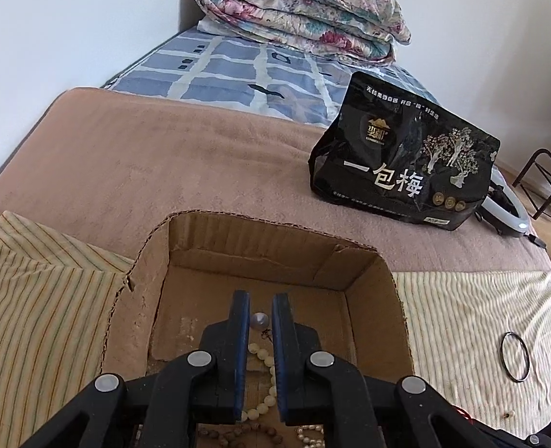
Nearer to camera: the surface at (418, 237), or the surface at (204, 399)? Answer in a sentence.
It's the surface at (204, 399).
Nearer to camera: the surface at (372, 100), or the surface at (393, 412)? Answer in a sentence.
It's the surface at (393, 412).
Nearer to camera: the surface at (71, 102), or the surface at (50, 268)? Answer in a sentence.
It's the surface at (50, 268).
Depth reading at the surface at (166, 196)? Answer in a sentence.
It's 11.2 inches away.
